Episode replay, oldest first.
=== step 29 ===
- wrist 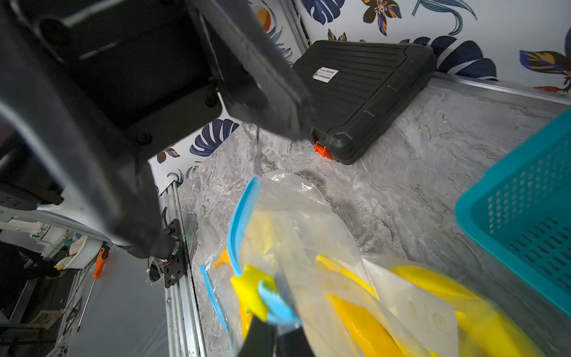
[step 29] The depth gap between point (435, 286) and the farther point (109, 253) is 54.5 cm.
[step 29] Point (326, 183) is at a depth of 45.5 cm.
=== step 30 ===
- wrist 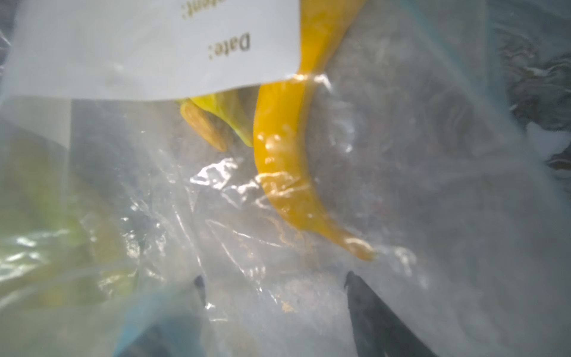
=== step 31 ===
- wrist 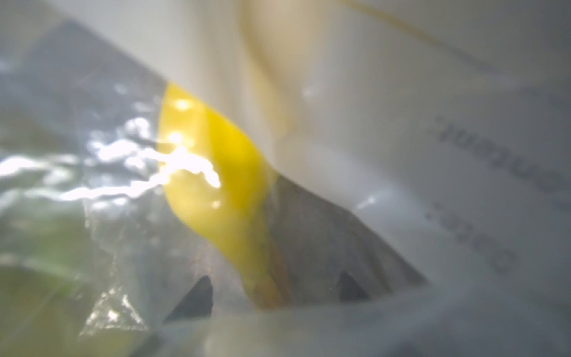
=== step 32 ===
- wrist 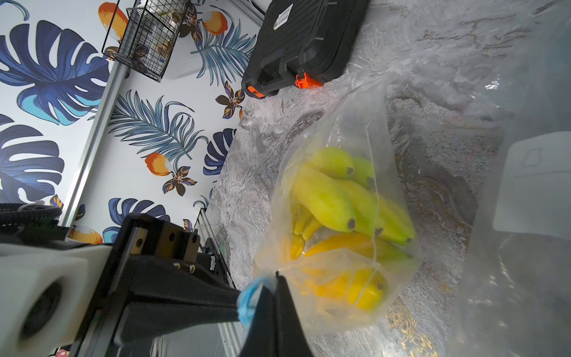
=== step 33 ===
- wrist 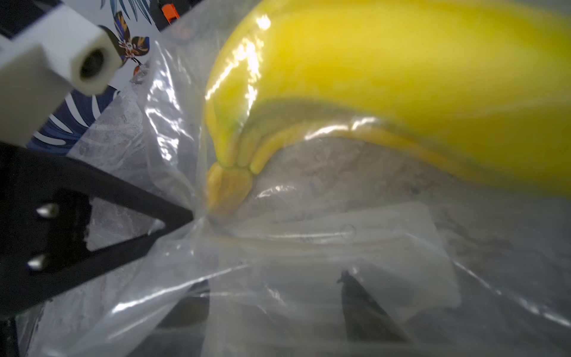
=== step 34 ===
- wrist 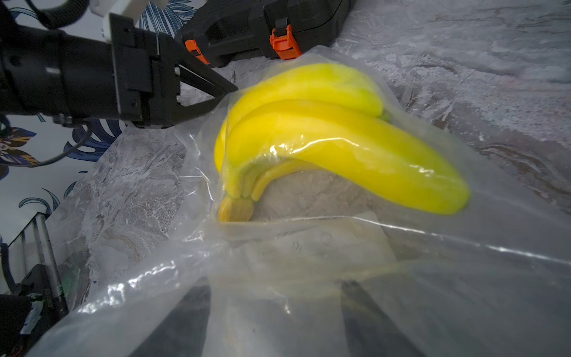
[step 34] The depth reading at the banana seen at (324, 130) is 13.0 cm.
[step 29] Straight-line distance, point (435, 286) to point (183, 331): 49.0 cm.
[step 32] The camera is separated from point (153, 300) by 13.6 cm.
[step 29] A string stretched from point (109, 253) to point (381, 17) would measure 116.2 cm.
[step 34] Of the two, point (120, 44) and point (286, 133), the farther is point (120, 44).
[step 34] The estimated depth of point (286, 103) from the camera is 14.8 cm.
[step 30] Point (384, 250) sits 13.6 cm from the camera.
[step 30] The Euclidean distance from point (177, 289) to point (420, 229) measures 19.8 cm.
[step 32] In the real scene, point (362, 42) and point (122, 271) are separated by 44.2 cm, point to point.
